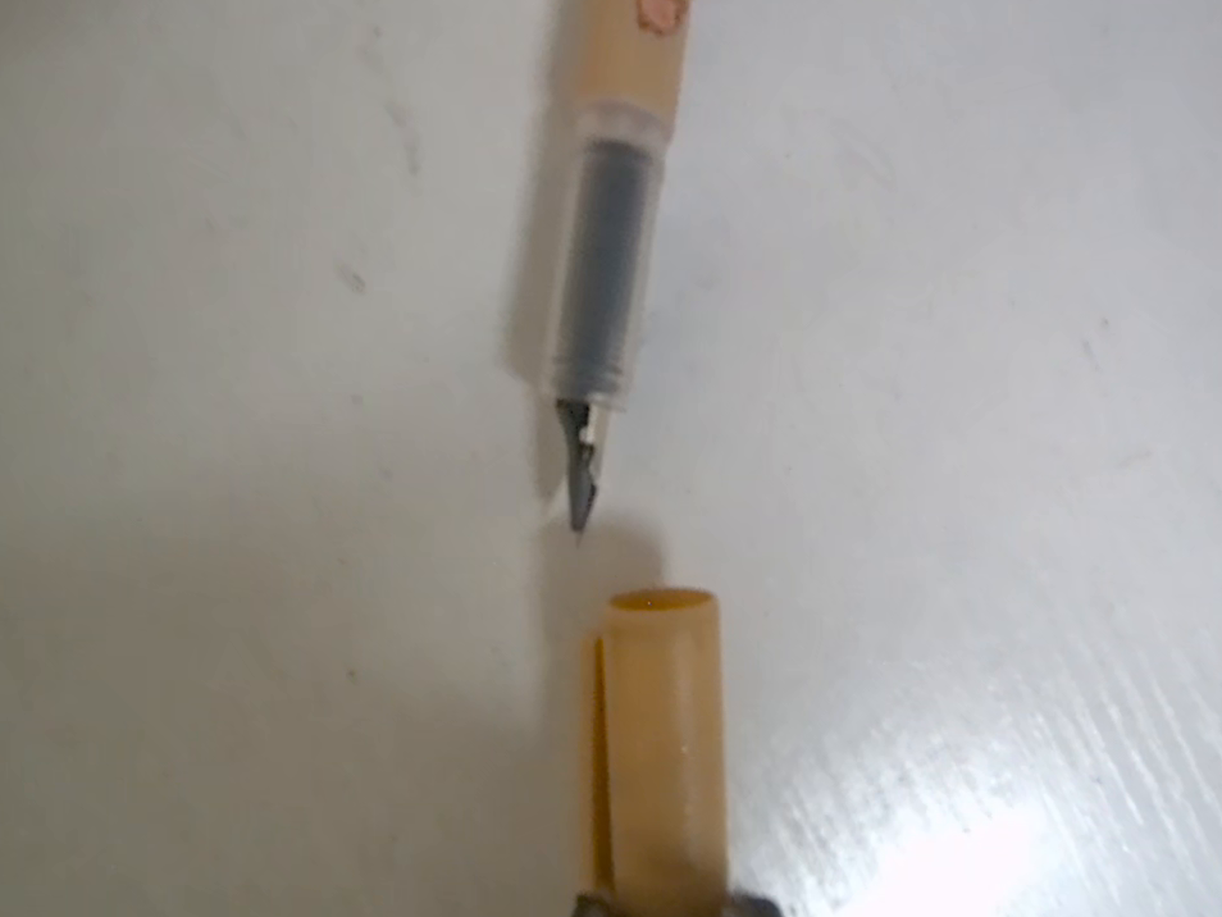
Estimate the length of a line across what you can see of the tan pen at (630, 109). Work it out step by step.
Actual size ≈ 1.2 cm
Edges: (572, 101), (674, 116)
Size in pixels = √((674 − 572)² + (116 − 101)²) = 103 px
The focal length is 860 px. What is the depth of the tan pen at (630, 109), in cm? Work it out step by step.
Depth = focal length × actual size / size in pixels = 860 × 1.2 / 103 = 10.0 cm
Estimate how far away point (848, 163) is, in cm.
10.6
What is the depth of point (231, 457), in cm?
9.5
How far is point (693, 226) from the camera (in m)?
0.103
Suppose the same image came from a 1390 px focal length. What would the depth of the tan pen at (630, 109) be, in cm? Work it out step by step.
Depth = focal length × actual size / size in pixels = 1390 × 1.2 / 103 = 16.2 cm
